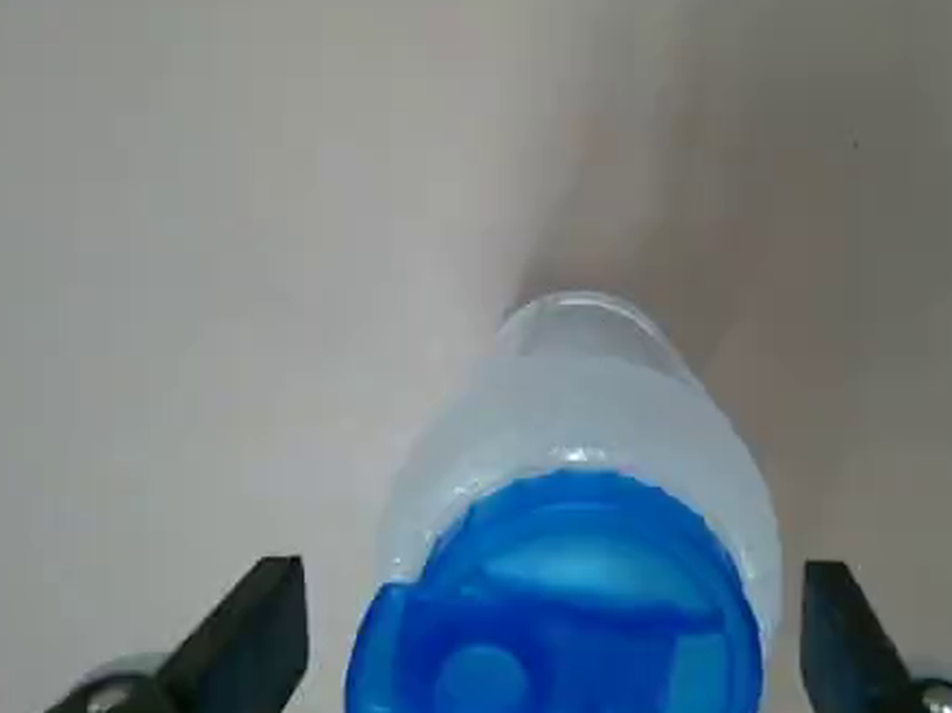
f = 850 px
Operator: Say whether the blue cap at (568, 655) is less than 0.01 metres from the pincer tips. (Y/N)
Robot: N
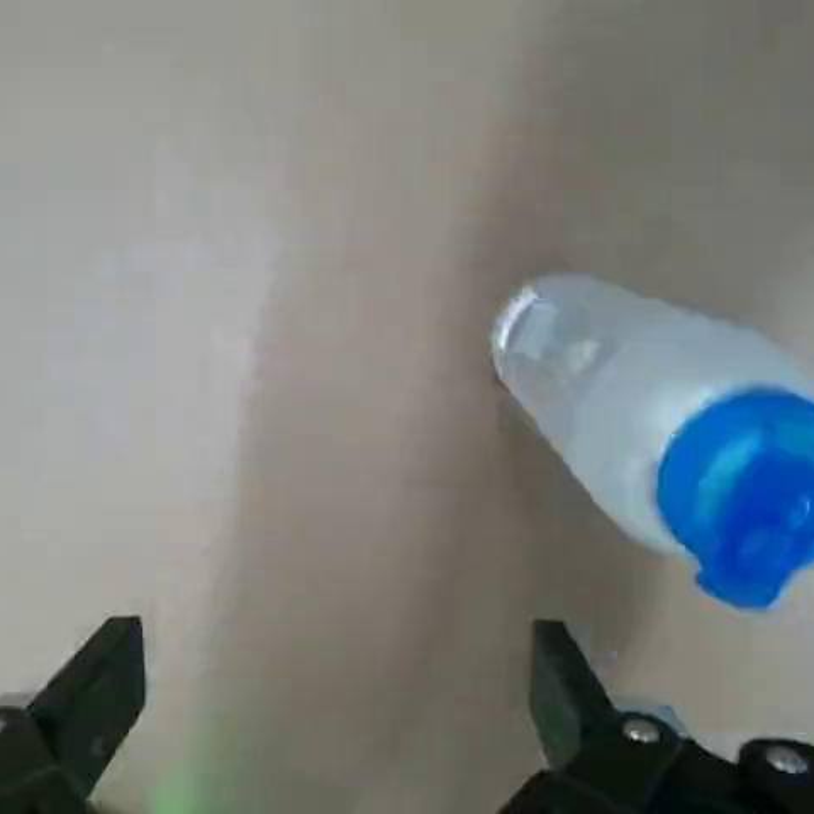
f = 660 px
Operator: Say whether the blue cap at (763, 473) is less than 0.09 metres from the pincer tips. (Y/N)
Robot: N
